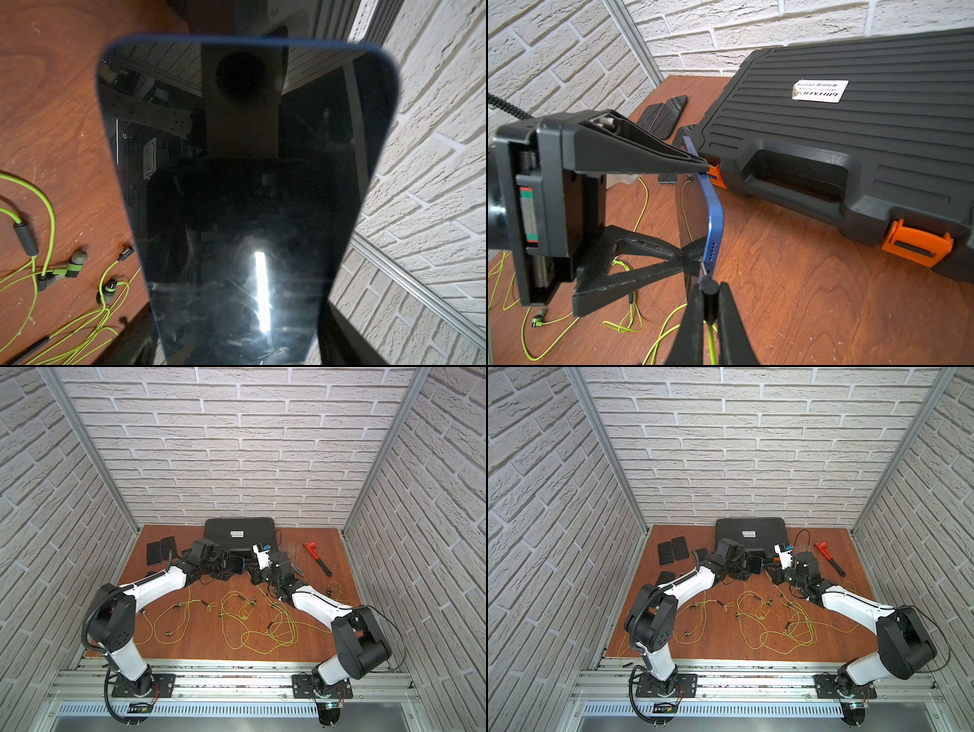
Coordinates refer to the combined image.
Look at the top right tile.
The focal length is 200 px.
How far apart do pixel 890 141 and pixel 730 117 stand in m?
0.19

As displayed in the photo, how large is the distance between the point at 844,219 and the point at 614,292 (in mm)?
206

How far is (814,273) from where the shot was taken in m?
0.24

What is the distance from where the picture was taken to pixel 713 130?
1.010 ft

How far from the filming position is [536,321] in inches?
11.87

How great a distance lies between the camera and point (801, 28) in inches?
14.86

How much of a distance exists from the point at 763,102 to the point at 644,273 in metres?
0.26

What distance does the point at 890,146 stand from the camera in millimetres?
209

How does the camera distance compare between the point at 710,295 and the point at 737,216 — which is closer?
the point at 710,295

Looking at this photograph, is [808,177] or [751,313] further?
[808,177]

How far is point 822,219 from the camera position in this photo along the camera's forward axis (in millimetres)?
230

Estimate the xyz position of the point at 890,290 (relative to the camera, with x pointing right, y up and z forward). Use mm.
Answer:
(152, -96, 214)

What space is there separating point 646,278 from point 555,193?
0.08 metres

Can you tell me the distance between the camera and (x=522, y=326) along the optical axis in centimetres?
31.0

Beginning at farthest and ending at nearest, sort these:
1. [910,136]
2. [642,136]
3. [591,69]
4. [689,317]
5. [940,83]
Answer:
[591,69] > [940,83] > [910,136] > [642,136] > [689,317]

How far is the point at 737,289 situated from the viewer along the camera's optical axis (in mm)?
253

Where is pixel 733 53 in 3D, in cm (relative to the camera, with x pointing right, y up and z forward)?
(0.3, 29.3, 49.4)
